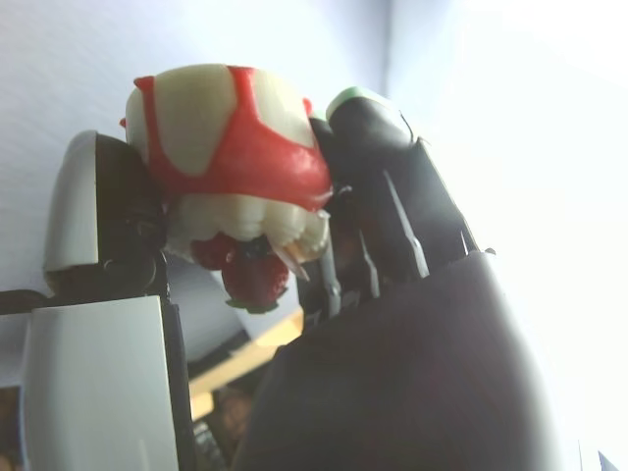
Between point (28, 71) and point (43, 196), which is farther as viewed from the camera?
point (43, 196)

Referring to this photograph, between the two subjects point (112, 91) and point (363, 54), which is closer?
point (112, 91)

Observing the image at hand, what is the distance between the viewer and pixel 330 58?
0.920ft

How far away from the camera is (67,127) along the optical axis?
7.76 inches

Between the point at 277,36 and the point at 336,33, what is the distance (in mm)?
57

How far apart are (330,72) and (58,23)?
0.651ft

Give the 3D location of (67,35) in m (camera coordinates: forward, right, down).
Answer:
(0.160, -0.137, -0.110)

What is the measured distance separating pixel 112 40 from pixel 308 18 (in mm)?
132

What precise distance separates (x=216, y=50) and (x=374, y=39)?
151 millimetres

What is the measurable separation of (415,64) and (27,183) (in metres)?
0.32

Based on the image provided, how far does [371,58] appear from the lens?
1.020 ft

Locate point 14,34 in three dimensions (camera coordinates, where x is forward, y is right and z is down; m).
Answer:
(0.147, -0.153, -0.103)

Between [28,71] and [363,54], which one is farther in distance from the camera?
[363,54]

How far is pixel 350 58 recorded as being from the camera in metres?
0.29

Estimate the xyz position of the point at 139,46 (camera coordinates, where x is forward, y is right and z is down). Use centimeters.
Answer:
(18.5, -11.4, -11.9)

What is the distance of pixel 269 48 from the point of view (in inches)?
9.33

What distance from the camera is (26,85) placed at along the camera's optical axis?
0.546ft

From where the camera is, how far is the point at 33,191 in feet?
0.71

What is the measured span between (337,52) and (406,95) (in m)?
0.10

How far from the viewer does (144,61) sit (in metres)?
0.19

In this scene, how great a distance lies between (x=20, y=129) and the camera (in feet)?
0.59
